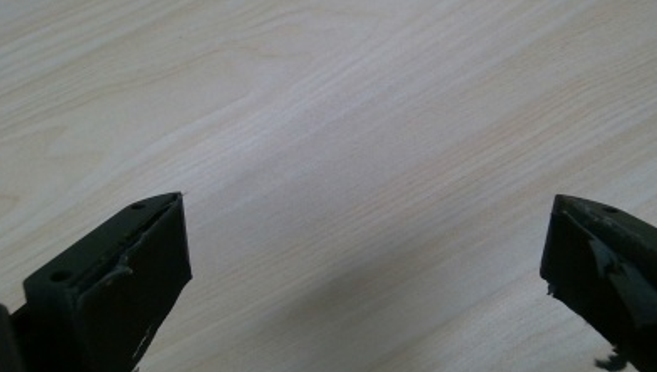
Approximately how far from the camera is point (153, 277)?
0.074 metres

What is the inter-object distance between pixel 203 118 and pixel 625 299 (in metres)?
0.157

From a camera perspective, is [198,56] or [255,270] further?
[198,56]

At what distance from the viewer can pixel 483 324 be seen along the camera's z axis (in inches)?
5.38

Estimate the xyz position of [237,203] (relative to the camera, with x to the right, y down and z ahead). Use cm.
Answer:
(-3.8, 0.7, 15.4)

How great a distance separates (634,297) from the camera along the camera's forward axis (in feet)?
0.209

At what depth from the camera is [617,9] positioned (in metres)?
0.164

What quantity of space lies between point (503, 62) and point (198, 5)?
0.147 m

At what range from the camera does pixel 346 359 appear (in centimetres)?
13.7

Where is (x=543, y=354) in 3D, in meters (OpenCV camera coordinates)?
(0.080, 0.062, 0.133)

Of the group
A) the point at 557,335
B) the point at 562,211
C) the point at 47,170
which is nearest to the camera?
the point at 562,211

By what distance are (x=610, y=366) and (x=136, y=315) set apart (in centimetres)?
15.7

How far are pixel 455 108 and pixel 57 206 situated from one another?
17.8 centimetres

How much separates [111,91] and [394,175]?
137 millimetres

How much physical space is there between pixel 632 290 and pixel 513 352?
83mm

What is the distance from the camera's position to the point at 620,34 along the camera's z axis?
16.1 cm

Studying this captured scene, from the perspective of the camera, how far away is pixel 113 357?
0.062m

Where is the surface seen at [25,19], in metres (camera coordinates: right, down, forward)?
(-0.152, -0.084, 0.184)

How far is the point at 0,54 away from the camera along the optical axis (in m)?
0.180

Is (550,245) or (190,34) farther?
(190,34)

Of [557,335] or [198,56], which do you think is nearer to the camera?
[557,335]

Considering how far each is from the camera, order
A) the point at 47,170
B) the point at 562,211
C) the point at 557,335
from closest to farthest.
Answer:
the point at 562,211
the point at 557,335
the point at 47,170

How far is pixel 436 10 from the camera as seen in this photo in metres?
0.170
